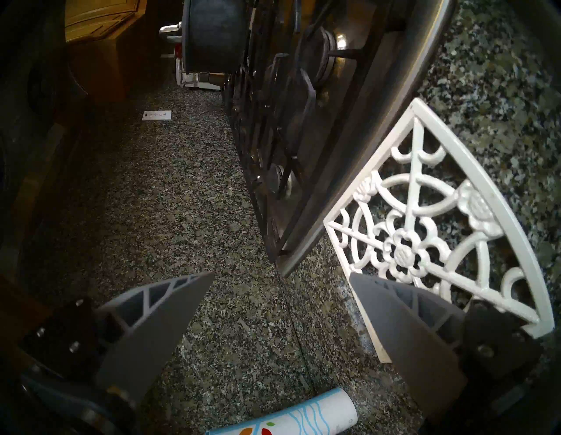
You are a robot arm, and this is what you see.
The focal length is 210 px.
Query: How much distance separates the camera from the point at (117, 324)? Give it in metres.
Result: 0.062
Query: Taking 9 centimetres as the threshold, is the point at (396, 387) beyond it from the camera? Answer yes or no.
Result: Yes.
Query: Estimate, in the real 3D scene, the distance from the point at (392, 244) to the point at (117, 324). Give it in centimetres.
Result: 18.9
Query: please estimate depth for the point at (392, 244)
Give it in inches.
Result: 6.9
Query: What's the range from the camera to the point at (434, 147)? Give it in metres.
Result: 0.136
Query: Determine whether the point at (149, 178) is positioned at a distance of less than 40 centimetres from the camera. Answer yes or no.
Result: No.
